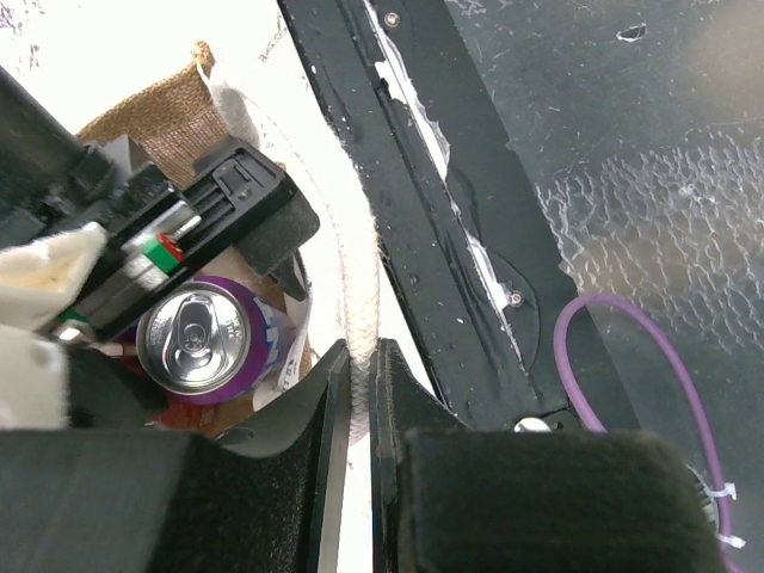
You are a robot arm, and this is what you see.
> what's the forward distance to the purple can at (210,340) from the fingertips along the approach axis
approx. 44 millimeters
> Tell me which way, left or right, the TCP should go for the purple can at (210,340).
left
